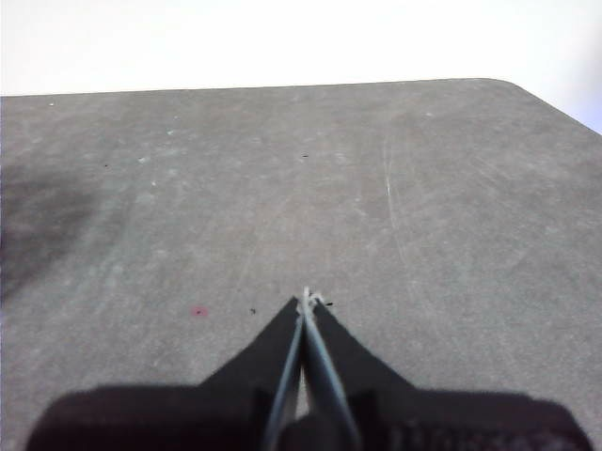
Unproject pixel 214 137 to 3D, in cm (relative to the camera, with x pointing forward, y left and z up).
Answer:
(54.5, 12.0, 11.1)

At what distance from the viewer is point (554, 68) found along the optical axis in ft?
2.452

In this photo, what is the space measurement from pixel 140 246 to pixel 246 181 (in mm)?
136

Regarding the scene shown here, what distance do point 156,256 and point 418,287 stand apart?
207mm

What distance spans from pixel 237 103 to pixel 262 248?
1.233ft

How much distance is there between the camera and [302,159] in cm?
49.4

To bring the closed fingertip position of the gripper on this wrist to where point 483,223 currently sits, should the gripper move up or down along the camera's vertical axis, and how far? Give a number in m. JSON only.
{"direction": "up", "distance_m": 0.030}

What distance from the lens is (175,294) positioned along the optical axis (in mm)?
307

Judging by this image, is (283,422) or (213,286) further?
(213,286)

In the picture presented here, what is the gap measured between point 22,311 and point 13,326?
1.4 centimetres

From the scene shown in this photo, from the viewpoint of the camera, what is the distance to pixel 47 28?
636mm

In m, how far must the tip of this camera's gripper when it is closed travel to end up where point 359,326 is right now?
0.166

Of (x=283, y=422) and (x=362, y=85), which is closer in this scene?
(x=283, y=422)

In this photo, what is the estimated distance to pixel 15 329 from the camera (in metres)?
0.280

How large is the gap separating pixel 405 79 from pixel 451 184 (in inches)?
14.51

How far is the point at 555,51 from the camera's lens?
728mm

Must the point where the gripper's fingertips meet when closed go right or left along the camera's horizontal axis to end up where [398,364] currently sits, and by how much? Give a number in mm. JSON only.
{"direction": "right", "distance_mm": 53}

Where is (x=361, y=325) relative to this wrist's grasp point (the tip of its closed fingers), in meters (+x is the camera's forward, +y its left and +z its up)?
(0.159, -0.034, -0.038)

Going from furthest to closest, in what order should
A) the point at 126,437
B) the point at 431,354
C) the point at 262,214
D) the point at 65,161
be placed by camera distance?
the point at 65,161, the point at 262,214, the point at 431,354, the point at 126,437

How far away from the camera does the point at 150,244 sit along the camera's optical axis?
35.7cm

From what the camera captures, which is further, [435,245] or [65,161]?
[65,161]

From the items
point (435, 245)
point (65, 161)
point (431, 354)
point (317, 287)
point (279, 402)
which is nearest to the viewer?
point (279, 402)

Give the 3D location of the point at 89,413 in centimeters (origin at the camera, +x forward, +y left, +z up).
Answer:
(5.2, 2.7, -2.3)

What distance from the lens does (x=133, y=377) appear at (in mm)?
249

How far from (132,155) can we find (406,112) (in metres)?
0.380

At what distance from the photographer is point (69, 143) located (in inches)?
20.93

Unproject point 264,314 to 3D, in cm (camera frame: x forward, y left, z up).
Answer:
(29.1, 3.0, -6.2)
